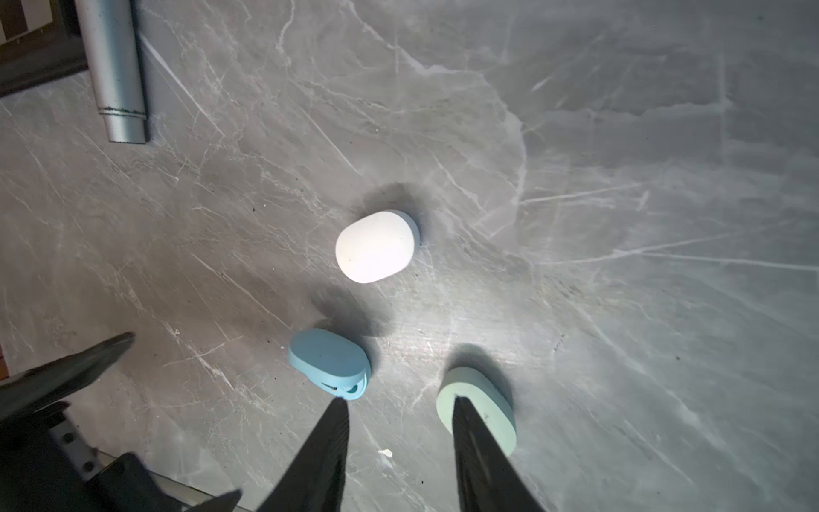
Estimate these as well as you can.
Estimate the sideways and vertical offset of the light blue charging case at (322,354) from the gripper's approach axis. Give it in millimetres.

left 54, down 72

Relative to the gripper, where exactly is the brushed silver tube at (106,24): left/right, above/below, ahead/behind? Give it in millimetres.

left 229, up 134, forward 218

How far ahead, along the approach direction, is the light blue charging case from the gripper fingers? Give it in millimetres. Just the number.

93

